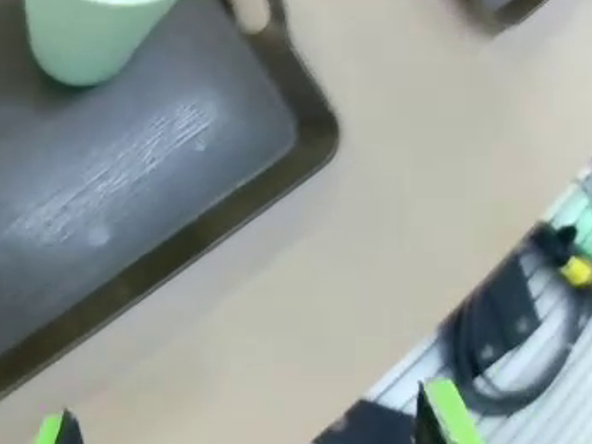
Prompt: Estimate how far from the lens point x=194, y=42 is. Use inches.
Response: It's roughly 16.3 in from the lens.

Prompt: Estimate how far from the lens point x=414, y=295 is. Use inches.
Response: It's roughly 20.3 in from the lens.

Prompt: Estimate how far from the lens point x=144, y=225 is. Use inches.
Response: It's roughly 15.4 in from the lens.

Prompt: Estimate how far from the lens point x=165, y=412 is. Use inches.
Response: It's roughly 15.8 in from the lens.

